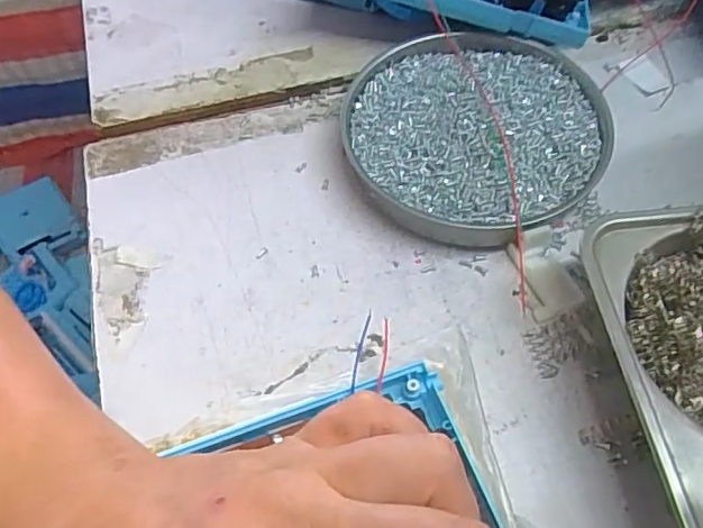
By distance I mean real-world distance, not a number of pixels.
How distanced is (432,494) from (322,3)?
0.34 metres

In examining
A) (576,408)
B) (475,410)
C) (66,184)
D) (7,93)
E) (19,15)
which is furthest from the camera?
(66,184)

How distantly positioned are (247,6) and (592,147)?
23.8 centimetres

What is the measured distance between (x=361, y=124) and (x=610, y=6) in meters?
0.19

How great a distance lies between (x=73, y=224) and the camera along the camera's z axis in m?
1.12

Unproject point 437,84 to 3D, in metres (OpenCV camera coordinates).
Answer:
(0.049, -0.102, 0.363)

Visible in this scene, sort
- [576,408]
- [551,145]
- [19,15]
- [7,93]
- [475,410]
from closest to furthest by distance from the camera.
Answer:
[475,410] → [576,408] → [551,145] → [19,15] → [7,93]

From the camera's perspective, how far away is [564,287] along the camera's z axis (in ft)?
0.99

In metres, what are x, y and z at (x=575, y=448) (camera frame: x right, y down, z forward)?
(0.093, 0.077, 0.266)

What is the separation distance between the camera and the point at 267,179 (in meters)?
0.35

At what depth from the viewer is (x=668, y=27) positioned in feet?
1.30

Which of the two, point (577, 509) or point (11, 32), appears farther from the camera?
point (11, 32)

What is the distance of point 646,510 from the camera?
25.2 centimetres

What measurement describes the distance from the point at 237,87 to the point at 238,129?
0.03 meters

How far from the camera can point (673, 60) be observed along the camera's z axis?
0.38 meters

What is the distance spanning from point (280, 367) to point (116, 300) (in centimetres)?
8.9

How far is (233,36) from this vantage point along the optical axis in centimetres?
39.6

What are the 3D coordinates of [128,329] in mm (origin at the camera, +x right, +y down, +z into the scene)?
(-105, 31, 301)

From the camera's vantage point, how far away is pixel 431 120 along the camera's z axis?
1.159 ft

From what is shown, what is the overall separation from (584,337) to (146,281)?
210 mm

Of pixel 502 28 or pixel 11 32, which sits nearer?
pixel 502 28

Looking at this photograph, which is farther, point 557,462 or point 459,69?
point 459,69

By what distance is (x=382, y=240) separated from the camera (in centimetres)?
32.4
